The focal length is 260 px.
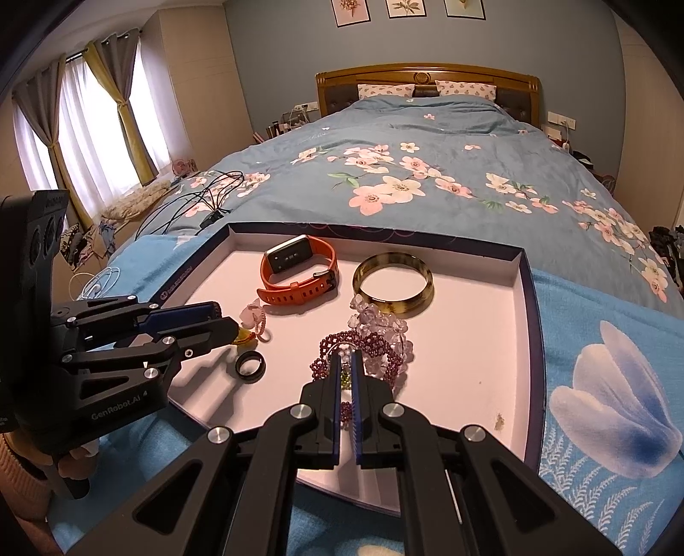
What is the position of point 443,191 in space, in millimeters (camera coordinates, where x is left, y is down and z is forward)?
(-194, -204, 458)

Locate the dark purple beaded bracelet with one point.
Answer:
(376, 342)

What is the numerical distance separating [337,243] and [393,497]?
199 millimetres

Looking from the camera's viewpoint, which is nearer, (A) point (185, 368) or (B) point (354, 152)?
(A) point (185, 368)

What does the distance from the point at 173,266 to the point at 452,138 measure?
1042 mm

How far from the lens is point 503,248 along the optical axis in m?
0.175

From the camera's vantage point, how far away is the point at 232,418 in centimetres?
14.4

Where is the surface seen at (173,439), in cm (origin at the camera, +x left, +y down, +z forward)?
(11.7, 9.9, 13.3)

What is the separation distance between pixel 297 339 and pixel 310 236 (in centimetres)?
9.7

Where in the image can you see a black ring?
(251,366)

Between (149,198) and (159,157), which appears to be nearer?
(149,198)

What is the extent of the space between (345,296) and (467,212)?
0.319 metres

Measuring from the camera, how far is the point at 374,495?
0.339 ft

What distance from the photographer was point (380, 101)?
1.423 metres

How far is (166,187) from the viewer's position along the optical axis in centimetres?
174.5

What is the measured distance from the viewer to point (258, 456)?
57 millimetres

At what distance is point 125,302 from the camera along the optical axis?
5.42 inches

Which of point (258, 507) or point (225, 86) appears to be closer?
point (258, 507)

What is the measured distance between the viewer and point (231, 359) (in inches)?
6.97
